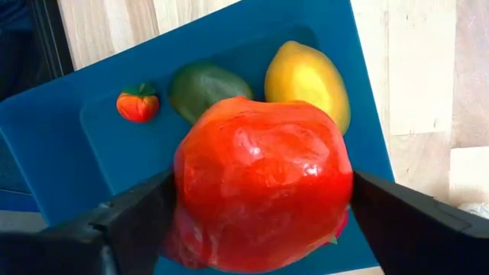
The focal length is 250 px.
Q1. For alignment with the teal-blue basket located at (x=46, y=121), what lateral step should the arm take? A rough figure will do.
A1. Roughly 0.18 metres to the left for the teal-blue basket.

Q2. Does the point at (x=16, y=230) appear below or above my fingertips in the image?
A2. In the image, the point at (x=16, y=230) is below the fingertips.

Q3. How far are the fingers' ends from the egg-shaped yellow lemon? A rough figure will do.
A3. About 0.08 metres straight-line.

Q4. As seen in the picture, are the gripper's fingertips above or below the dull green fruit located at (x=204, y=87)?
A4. The gripper's fingertips appear below the dull green fruit located at (x=204, y=87) in the picture.

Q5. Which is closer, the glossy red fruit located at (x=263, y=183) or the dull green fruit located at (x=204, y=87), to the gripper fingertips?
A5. That would be the glossy red fruit.

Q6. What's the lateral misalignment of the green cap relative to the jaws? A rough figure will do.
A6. About 0.10 metres to the left.

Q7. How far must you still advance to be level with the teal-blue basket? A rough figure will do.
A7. The teal-blue basket is 0.10 metres ahead.

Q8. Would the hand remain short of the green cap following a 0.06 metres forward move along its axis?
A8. yes

